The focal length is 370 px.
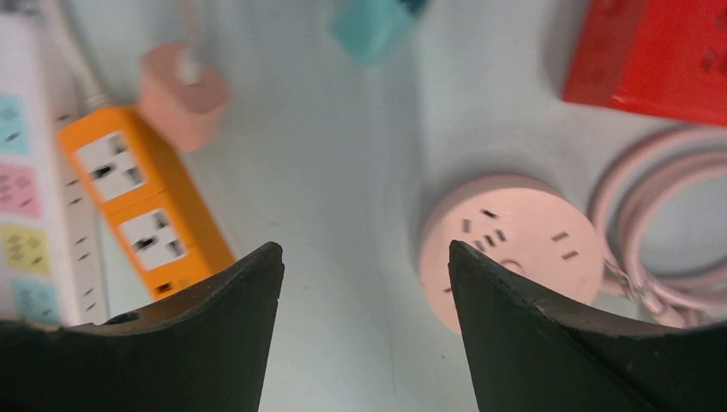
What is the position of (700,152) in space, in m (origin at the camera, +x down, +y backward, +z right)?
(-0.030, -0.199, 0.182)

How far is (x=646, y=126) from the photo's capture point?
0.662 ft

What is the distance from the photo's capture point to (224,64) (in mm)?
220

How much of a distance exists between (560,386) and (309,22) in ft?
0.68

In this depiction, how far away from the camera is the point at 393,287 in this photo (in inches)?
9.94

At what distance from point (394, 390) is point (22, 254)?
277 millimetres

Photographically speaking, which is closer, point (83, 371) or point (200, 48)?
point (83, 371)

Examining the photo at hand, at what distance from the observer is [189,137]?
0.20 meters

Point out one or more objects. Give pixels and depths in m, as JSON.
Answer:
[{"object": "teal cube", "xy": [372, 27], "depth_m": 0.168}, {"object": "round pink socket", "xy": [512, 243], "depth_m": 0.202}, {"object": "small pink plug", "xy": [182, 93], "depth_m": 0.186}, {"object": "red block", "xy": [661, 51], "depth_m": 0.139}, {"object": "orange strip", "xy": [145, 197], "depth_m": 0.220}]

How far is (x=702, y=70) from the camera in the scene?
0.457 feet

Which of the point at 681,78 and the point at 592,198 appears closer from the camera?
the point at 681,78

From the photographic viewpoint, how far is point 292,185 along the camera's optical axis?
239 mm

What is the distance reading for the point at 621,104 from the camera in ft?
0.49

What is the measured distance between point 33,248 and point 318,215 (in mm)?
191

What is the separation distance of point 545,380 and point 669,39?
0.468 feet

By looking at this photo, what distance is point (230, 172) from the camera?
24.1 centimetres

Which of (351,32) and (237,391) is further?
(351,32)

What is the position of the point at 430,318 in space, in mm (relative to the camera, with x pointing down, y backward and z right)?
(77, -256, 45)
